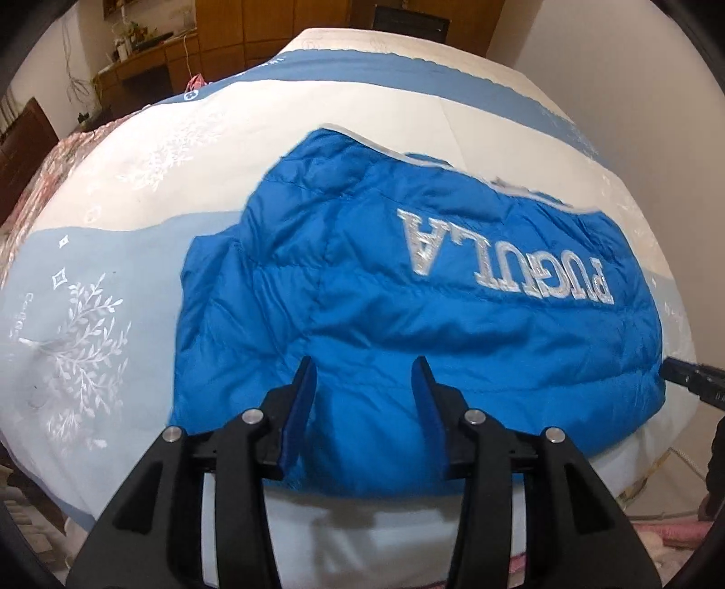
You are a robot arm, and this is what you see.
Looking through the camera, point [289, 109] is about 0.33 m away.
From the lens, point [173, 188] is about 0.24 m away.
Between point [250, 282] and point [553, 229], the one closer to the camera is point [250, 282].
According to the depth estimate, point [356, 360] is 0.15 m from the camera.
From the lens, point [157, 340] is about 0.18 m away.
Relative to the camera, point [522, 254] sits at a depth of 0.19 m.
